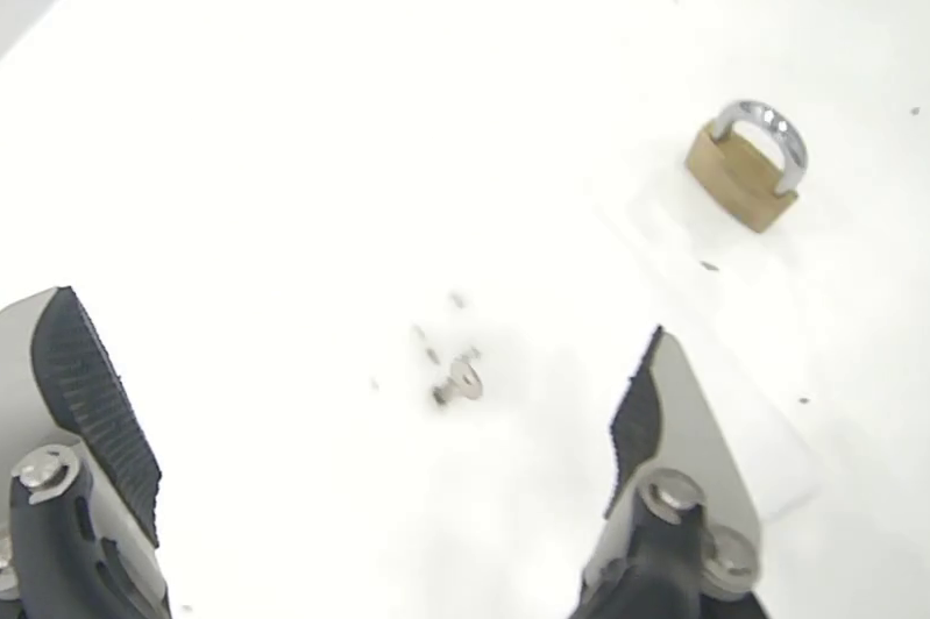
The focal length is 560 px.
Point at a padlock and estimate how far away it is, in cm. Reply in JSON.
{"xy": [753, 190], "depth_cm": 20.7}
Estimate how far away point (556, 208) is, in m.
0.26
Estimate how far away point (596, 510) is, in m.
0.23
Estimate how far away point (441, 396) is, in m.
0.26
